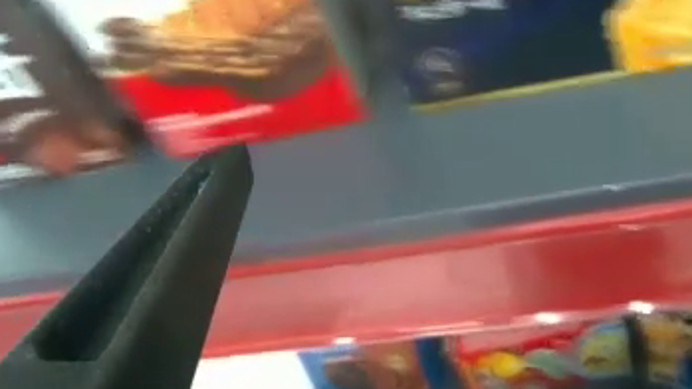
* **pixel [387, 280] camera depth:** 25 centimeters
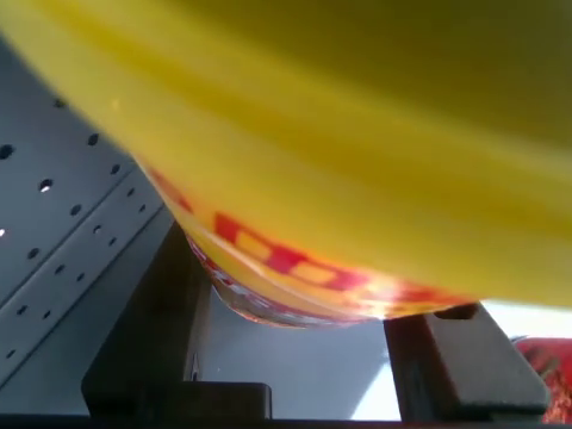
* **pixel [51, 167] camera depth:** 13 centimeters
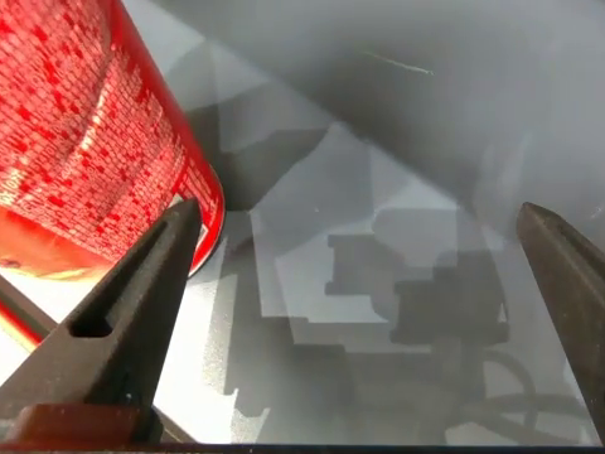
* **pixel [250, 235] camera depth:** 19 centimeters
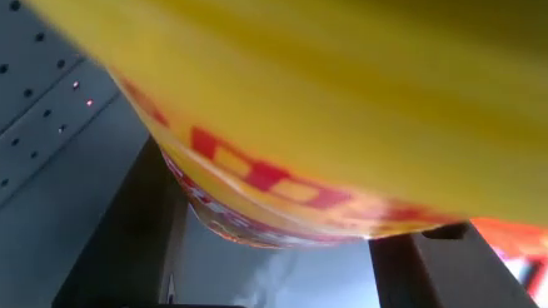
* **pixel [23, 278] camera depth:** 24 centimeters
